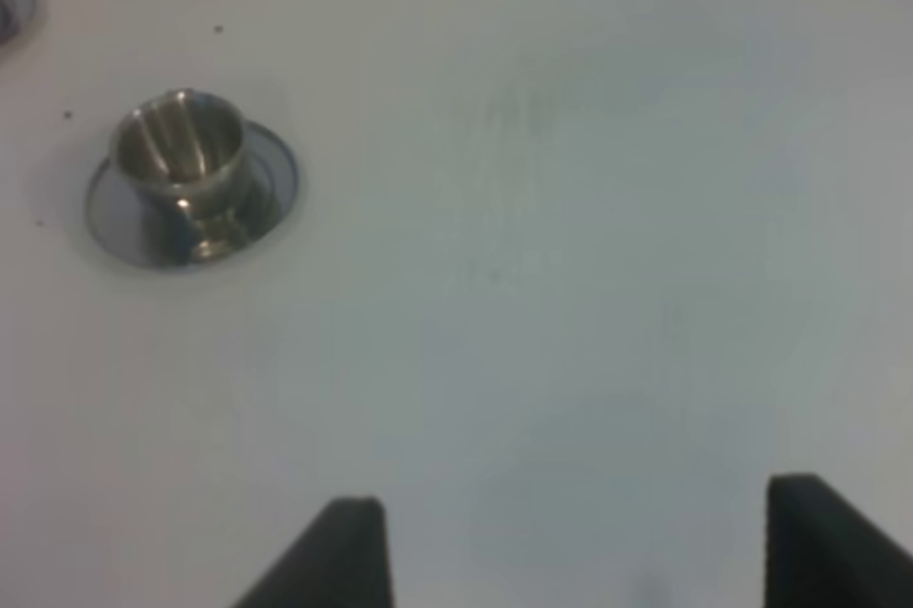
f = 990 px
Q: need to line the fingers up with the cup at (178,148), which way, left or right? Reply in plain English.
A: Relative to my fingers, the cup at (178,148) is on my left.
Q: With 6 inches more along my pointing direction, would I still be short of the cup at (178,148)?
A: yes
